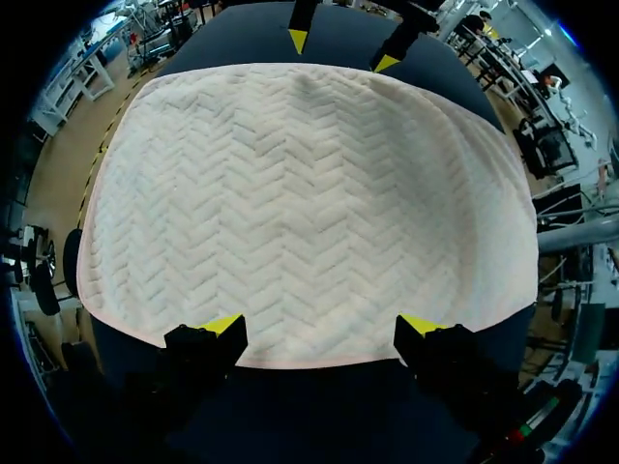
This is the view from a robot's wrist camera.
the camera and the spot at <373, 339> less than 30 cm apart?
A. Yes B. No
A

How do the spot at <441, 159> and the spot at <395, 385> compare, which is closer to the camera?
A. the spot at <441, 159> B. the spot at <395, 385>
B

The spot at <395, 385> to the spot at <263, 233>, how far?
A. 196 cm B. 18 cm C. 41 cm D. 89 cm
B

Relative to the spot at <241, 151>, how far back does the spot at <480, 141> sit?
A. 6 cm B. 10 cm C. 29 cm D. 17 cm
A

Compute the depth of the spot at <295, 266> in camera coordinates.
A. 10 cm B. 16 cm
B

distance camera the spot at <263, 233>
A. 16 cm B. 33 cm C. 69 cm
A

